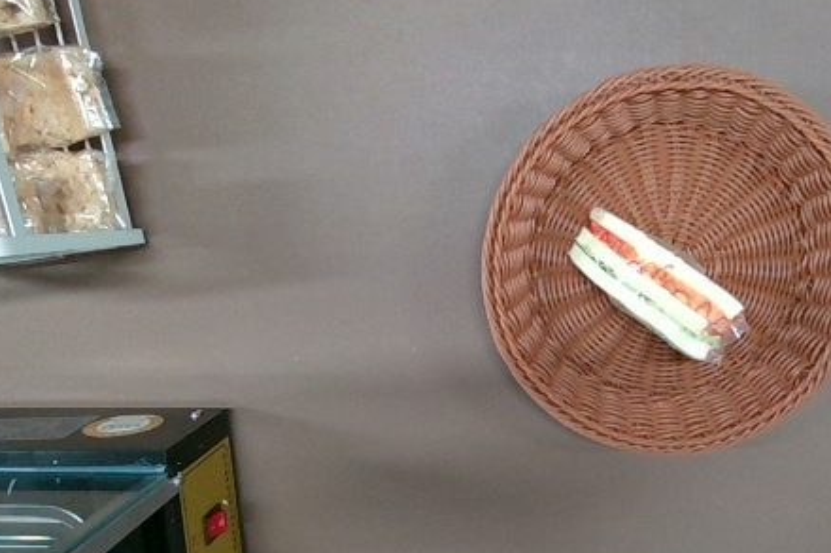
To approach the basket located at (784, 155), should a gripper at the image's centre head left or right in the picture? right
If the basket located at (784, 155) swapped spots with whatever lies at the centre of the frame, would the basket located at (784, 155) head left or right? left
